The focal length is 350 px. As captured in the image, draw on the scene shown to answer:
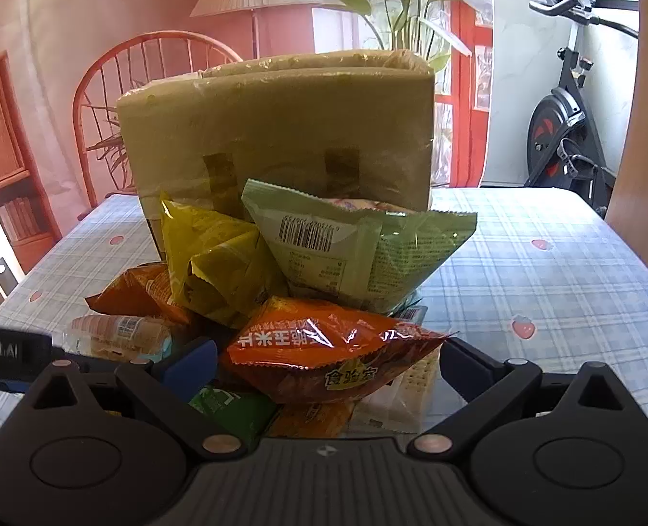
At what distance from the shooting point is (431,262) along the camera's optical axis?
0.235m

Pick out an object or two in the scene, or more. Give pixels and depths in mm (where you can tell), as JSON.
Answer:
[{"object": "red spindle-back chair", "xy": [103, 91], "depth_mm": 556}, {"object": "red-framed window", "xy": [466, 76]}, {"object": "worktop", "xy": [570, 279], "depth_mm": 351}, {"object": "black exercise bike", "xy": [565, 115], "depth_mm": 1048}]

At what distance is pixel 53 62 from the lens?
0.489 m

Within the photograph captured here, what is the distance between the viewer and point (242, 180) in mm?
319

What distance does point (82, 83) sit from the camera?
0.533 metres

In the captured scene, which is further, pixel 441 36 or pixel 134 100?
pixel 441 36

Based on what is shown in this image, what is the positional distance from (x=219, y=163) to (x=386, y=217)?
0.555ft

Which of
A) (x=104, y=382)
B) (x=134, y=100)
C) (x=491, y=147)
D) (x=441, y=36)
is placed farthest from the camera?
(x=491, y=147)

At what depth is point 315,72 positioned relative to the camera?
0.832ft

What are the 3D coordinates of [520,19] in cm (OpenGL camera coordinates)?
(90.3, 110.9, -119.6)

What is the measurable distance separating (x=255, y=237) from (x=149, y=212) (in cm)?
17.4

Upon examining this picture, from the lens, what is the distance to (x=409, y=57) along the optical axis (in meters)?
0.356

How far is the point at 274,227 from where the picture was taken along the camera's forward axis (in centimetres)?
23.0

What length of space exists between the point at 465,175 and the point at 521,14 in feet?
3.827

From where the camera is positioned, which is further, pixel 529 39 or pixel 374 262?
pixel 529 39

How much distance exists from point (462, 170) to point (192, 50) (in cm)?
63.0

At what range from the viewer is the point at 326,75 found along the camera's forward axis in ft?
0.827

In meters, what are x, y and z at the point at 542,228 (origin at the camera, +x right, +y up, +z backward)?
(0.308, 0.047, -0.441)
